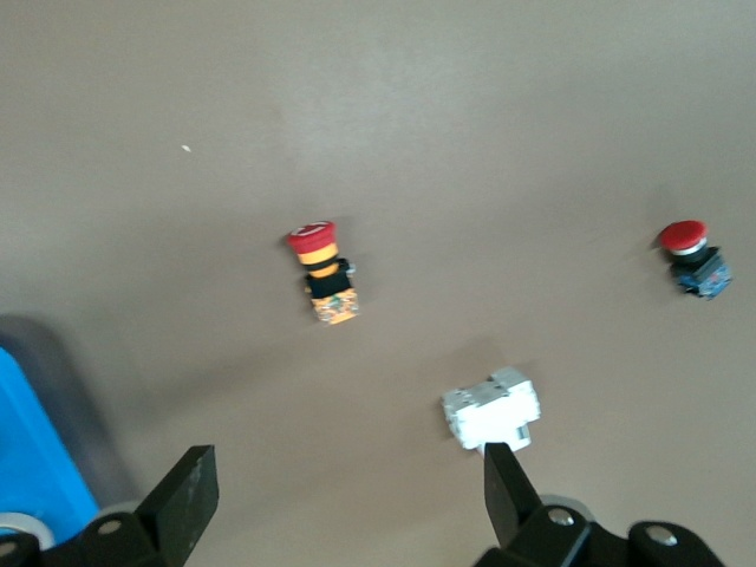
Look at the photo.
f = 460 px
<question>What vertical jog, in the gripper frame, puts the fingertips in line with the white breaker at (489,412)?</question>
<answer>Down 8.4cm.</answer>
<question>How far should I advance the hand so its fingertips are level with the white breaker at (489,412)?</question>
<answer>Approx. 23.9cm.</answer>
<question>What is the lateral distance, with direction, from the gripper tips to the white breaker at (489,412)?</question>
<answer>Right 11.2cm.</answer>
